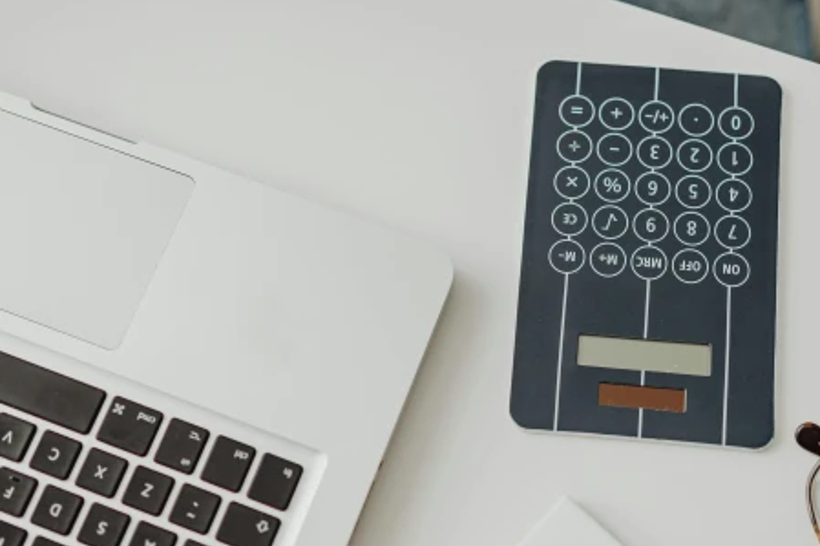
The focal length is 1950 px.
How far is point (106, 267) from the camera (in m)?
0.720
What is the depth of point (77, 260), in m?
0.721
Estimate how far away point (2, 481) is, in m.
0.685
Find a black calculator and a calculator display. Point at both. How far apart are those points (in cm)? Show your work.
Black calculator: at (649, 254), depth ~ 73.6 cm
Calculator display: at (645, 355), depth ~ 72.5 cm
Gap in the image plane ~ 3.8 cm
Depth gap = 73.6 - 72.5 = 1.1 cm
Straight-line distance = sqrt(gap in the image plane**2 + depth gap**2) = sqrt(3.8**2 + 1.1**2) = 4.0 cm
